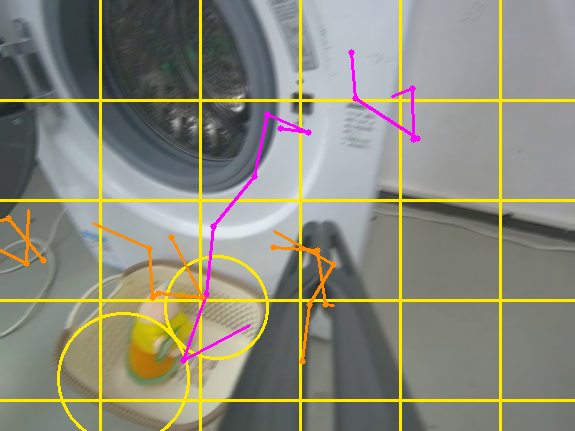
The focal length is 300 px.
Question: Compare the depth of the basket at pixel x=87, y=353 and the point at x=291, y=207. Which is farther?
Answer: The basket at pixel x=87, y=353.

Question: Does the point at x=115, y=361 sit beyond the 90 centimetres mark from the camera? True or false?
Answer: False.

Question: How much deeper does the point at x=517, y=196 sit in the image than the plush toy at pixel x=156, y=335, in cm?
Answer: 28.3 centimetres.

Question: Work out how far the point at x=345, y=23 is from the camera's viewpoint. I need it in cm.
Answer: 24.5 centimetres.

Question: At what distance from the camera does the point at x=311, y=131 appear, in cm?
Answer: 33.8 centimetres.

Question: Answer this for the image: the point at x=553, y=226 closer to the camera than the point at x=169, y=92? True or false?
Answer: False.

